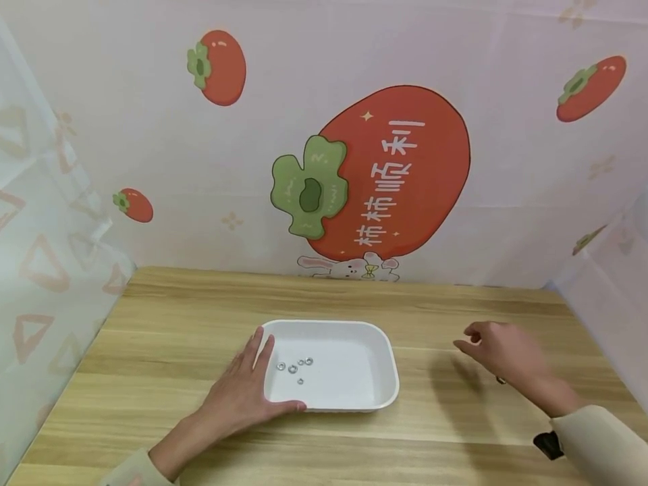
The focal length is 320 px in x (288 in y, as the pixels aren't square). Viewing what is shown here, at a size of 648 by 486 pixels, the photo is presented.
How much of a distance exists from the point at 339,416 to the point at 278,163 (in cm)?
46.8

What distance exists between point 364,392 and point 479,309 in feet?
1.17

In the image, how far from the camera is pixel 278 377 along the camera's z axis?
1.837 feet

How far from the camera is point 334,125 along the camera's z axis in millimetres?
462

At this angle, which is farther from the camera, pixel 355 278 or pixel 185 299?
pixel 355 278

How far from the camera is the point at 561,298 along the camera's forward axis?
788 millimetres

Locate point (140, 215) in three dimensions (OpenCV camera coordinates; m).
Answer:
(-0.351, -0.059, 0.589)

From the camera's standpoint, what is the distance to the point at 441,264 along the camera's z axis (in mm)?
726

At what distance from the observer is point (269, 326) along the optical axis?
1.895 ft

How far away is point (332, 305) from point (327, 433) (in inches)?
10.52

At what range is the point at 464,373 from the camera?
60.2 centimetres

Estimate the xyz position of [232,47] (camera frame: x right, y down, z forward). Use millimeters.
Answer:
(-110, -261, 375)

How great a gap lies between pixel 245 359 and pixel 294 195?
313 mm

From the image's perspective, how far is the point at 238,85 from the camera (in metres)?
0.41

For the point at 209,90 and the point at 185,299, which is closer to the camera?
the point at 209,90

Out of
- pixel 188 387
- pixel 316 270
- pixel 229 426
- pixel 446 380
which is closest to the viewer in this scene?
pixel 229 426

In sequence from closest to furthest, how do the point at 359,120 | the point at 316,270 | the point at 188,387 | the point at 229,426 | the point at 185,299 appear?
the point at 229,426
the point at 359,120
the point at 188,387
the point at 185,299
the point at 316,270

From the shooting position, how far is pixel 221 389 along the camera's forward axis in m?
0.45

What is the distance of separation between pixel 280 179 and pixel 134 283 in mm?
431

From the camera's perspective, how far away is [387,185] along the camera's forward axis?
0.56 m

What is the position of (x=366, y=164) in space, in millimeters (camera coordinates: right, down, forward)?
(69, -141, 520)

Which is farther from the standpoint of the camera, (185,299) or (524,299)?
(524,299)

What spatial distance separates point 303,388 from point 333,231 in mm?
320
